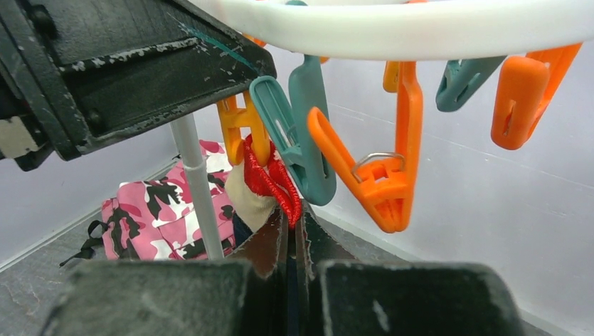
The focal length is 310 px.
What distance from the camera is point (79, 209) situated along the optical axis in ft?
2.238

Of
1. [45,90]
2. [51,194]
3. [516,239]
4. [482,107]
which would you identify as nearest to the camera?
[45,90]

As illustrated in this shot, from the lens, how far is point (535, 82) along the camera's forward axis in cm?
10.9

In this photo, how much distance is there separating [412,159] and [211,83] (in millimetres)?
81

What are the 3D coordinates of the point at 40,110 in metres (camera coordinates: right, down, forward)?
(-0.069, -0.015, 0.082)

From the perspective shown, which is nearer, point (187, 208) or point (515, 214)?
point (515, 214)

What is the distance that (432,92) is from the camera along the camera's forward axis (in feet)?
1.371

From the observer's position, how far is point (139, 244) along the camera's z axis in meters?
0.523

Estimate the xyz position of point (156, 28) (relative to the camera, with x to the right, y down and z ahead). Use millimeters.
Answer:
(-49, -48, 106)

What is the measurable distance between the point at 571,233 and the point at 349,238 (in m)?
0.326

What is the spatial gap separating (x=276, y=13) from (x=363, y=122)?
1.416ft

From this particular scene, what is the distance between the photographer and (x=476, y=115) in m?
0.399

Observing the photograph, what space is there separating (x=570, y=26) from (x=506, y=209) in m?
0.452

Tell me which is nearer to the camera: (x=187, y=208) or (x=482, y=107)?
(x=482, y=107)

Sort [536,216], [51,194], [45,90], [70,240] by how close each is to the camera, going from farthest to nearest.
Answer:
[51,194] → [70,240] → [536,216] → [45,90]

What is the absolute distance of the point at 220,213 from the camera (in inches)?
23.17

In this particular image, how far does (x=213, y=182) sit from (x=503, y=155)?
0.523m

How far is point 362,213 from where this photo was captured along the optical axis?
1.974 feet

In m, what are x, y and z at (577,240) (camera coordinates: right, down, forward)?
(0.368, 0.095, 0.401)

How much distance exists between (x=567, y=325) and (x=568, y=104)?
1.155 ft

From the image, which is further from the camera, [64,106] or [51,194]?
[51,194]

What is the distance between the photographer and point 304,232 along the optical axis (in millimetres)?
99

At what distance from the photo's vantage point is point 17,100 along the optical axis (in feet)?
0.276
